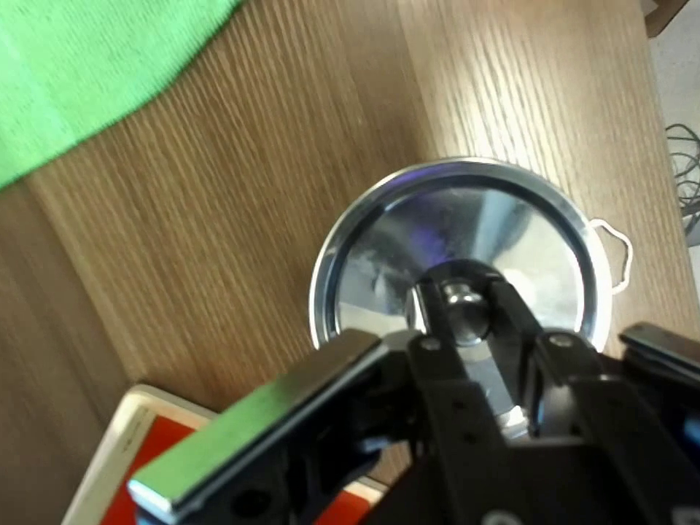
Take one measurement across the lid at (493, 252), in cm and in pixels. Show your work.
True size ≈ 9.2 cm
Edge pixels: (321, 252), (604, 253)
Size in the image = √((604 − 321)² + (253 − 252)²) = 283 px
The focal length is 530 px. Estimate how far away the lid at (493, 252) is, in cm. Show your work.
Distance from the camera = focal length × true size ÷ size in the image = 530 × 9.2 ÷ 283 = 17.2 cm
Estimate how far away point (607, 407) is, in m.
0.100
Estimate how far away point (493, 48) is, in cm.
24.3
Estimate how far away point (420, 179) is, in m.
0.170
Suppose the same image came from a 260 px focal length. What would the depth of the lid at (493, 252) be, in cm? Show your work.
Distance from the camera = focal length × true size ÷ size in the image = 260 × 9.2 ÷ 283 = 8.5 cm
